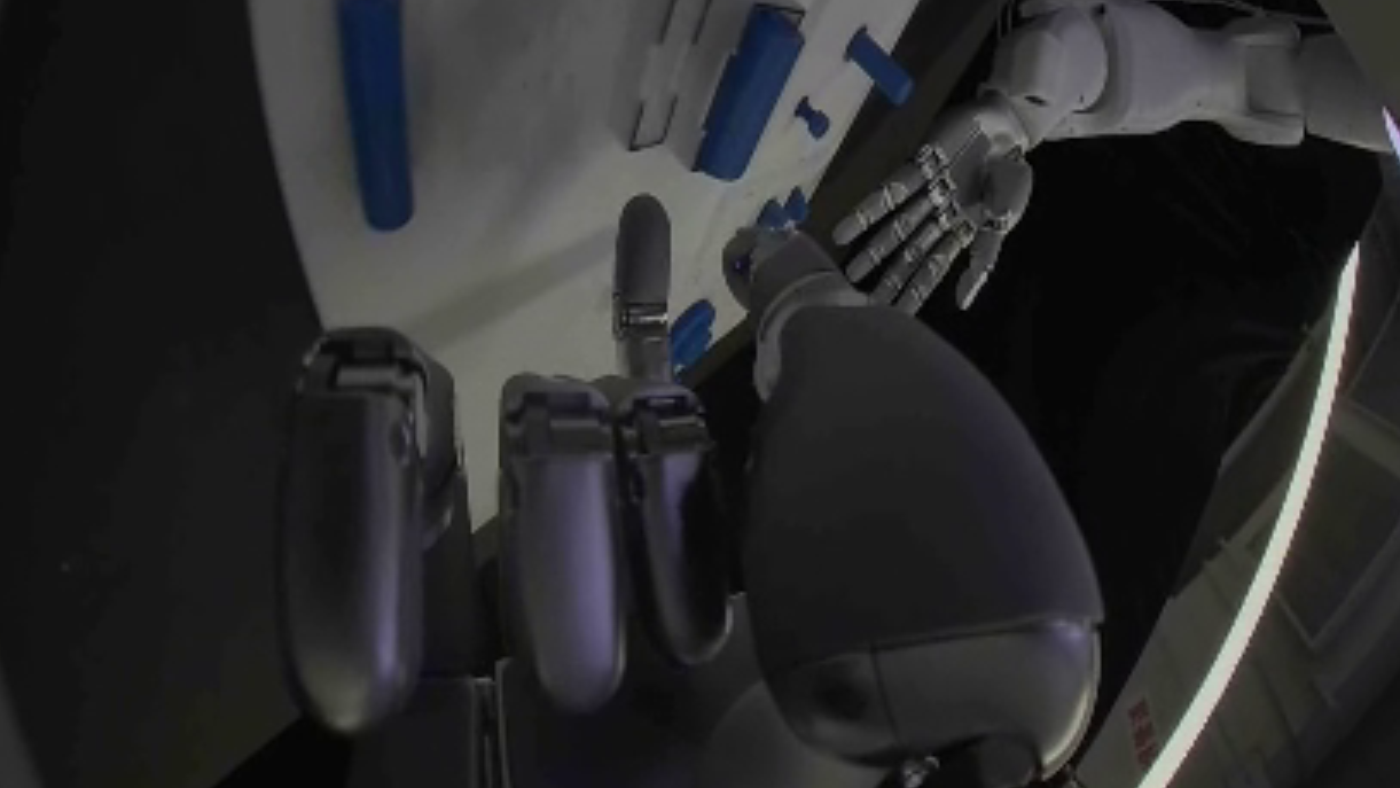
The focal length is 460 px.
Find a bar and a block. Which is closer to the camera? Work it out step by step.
Bar: pixel (373, 101), depth ≈ 7.9 cm
Block: pixel (744, 91), depth ≈ 17.8 cm
Depths: 7.9 < 17.8
Answer: bar
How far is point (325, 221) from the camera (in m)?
0.097
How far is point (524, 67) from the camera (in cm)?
12.1
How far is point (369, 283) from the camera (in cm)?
12.2
